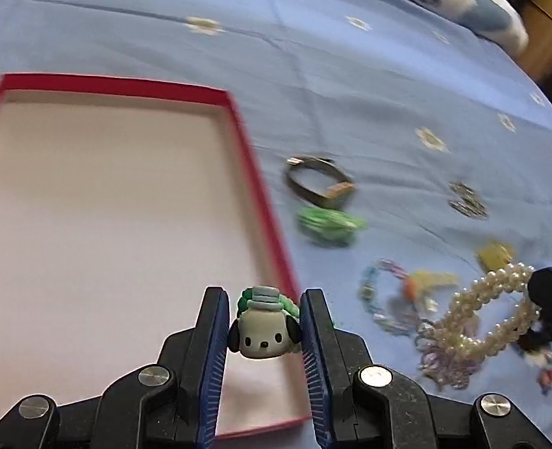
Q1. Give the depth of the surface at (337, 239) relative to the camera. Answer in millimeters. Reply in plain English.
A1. The depth of the surface at (337, 239) is 326 mm.

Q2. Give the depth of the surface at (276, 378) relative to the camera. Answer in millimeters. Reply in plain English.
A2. The depth of the surface at (276, 378) is 229 mm.

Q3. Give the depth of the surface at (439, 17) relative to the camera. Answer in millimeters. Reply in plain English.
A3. The depth of the surface at (439, 17) is 887 mm.

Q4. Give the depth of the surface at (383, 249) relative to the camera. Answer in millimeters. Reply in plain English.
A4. The depth of the surface at (383, 249) is 338 mm.

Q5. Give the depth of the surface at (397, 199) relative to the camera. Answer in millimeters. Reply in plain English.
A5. The depth of the surface at (397, 199) is 390 mm.

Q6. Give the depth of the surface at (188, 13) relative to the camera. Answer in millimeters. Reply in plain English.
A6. The depth of the surface at (188, 13) is 466 mm.

